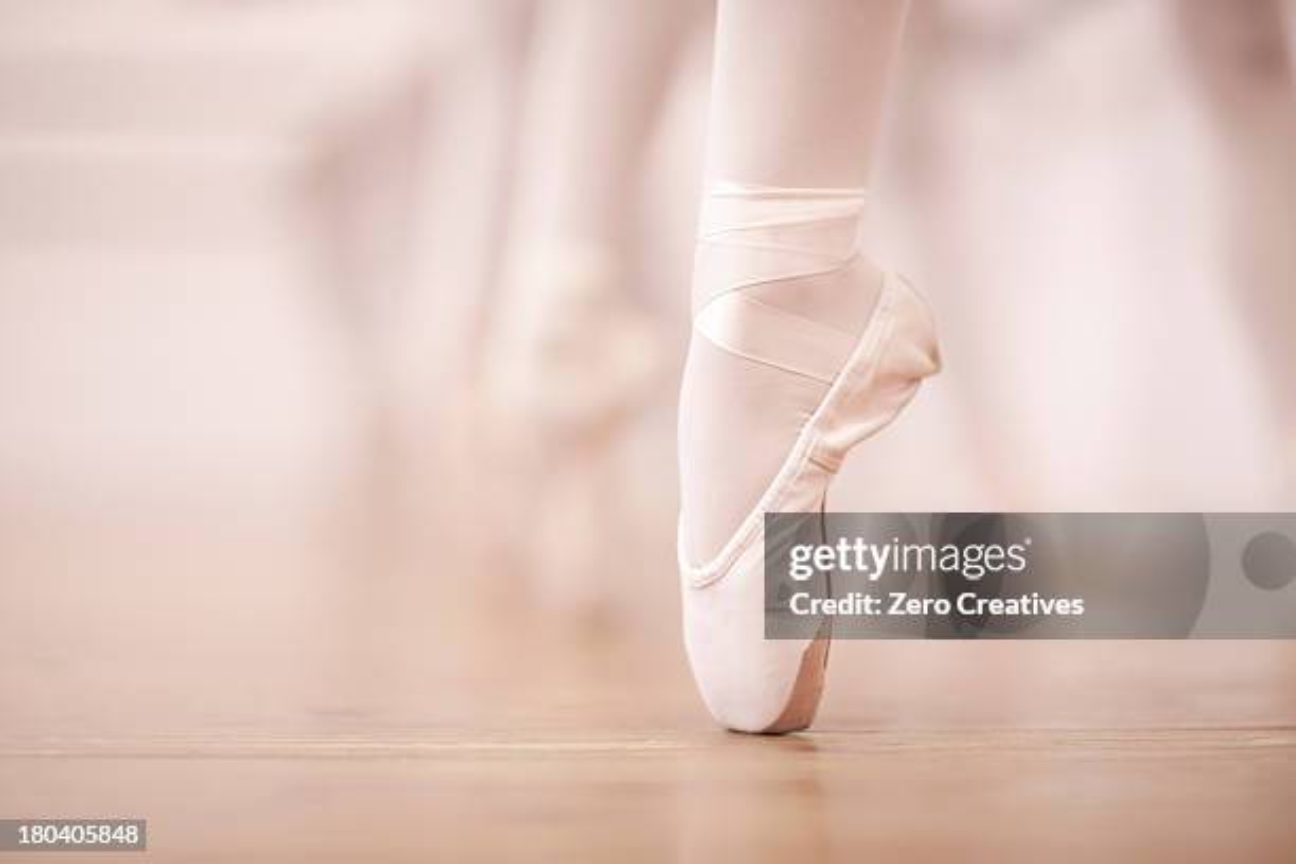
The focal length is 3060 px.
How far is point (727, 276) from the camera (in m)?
1.39
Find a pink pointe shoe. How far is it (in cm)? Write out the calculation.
Pixel: (801, 477)
Opposite edges: (738, 727), (848, 214)
Apparent size = √((848 − 738)² + (727 − 214)²) = 525 px
Real size ≈ 24.0 cm
Distance from the camera = focal length × real size ÷ apparent size = 3060 × 24.0 ÷ 525 = 139.9 cm
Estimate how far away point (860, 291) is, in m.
1.41
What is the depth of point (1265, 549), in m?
1.52
